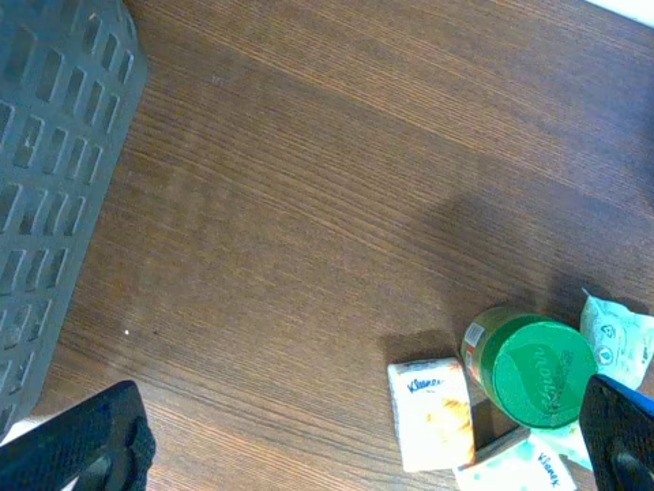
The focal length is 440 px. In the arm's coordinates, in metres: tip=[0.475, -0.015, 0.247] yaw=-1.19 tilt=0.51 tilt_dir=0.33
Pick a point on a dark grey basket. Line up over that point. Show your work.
Dark grey basket: pixel (40, 66)
Where the gripper would land: (356, 307)
Error right in the image ≈ -0.164 m
Error up in the image ≈ 0.133 m
Image right, in the arm's axes = (cos(yaw), sin(yaw)) = (cos(-1.19), sin(-1.19)) = (0.372, -0.928)
Image up, in the arm's axes = (-sin(yaw), cos(yaw)) = (0.928, 0.372)
Move = error right × image right + error up × image up = -0.164 × (0.372, -0.928) + 0.133 × (0.928, 0.372) = (0.062, 0.202) m
Target = tip + move = (0.475, -0.015) + (0.062, 0.202) = (0.537, 0.187) m
Distance to move = √(0.062² + 0.202²) = 0.211 m
Lined up before moving (within 0.02 m)? 0.211 ≥ 0.02, so no
